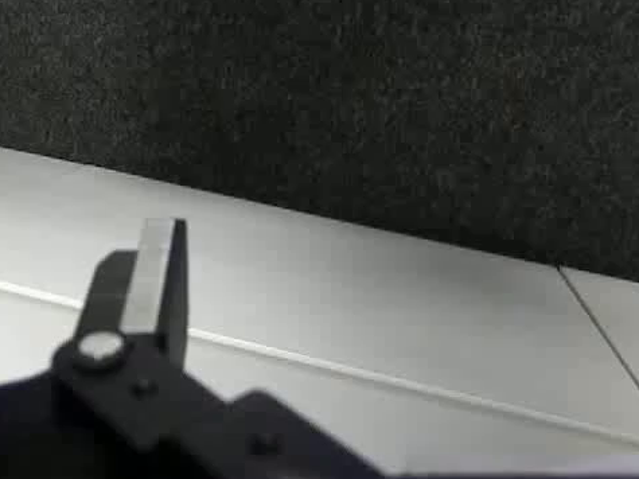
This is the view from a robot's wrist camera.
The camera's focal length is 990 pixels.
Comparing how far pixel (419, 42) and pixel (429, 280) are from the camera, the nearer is pixel (429, 280).
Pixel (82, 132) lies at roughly 140.6 centimeters from the camera.
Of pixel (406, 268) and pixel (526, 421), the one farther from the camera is pixel (406, 268).
